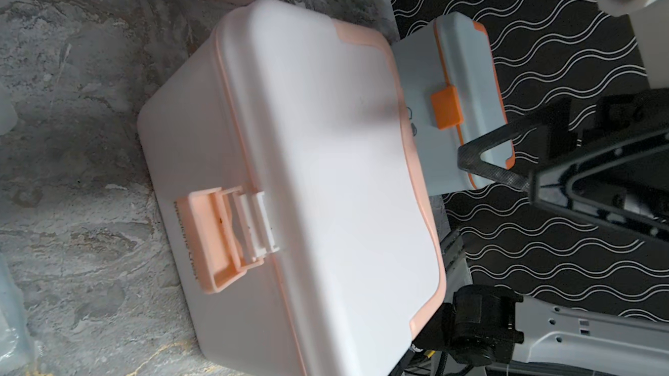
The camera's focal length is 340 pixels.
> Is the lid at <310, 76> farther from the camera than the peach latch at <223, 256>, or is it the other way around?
The lid.
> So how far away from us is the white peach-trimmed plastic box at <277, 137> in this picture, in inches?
Roughly 7 in.
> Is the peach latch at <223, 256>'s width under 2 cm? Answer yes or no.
No.
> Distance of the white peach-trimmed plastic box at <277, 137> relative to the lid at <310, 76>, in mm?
Roughly 45 mm.
